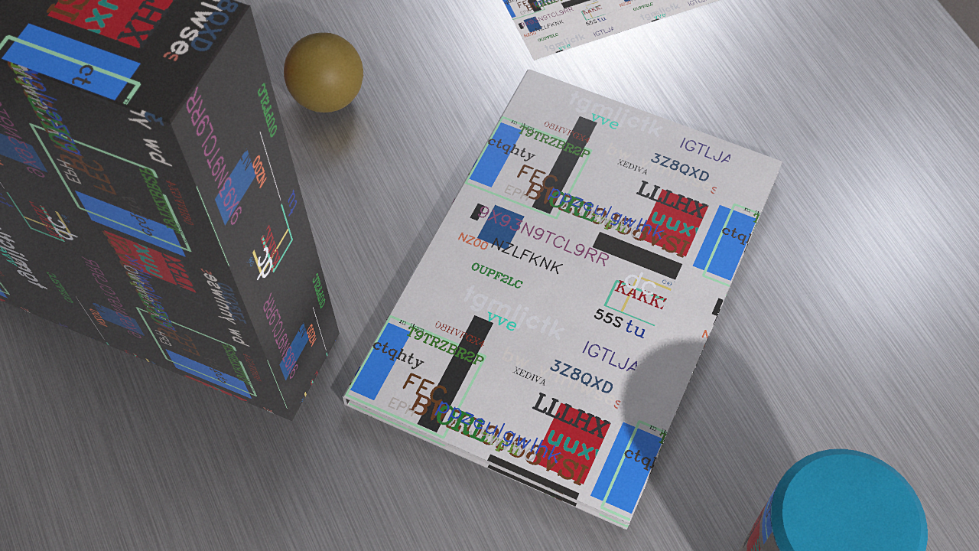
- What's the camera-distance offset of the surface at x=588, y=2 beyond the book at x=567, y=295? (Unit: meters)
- About 0.117m.
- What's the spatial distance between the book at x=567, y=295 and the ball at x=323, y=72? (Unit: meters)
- About 0.199m.
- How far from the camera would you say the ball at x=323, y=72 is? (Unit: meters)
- About 0.736m.
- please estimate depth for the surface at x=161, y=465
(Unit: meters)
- About 0.666m.
